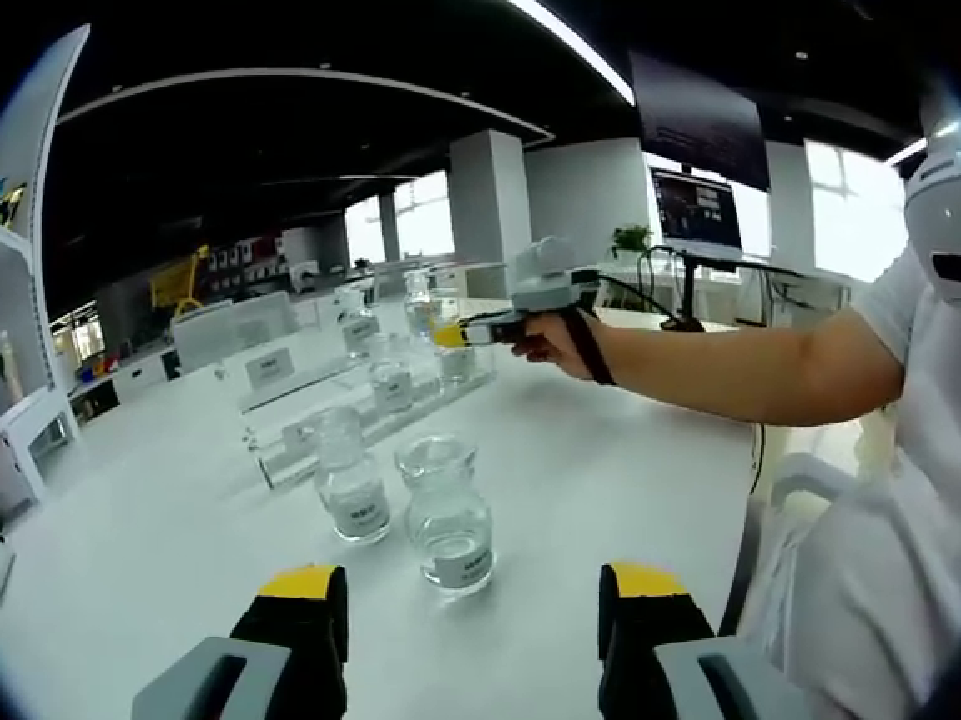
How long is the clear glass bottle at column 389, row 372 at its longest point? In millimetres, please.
88 mm.
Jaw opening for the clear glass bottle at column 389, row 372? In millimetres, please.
48 mm.
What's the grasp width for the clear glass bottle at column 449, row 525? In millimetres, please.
45 mm.
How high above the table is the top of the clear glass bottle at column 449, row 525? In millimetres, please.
92 mm.
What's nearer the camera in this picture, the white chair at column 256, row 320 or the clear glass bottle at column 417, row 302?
The clear glass bottle.
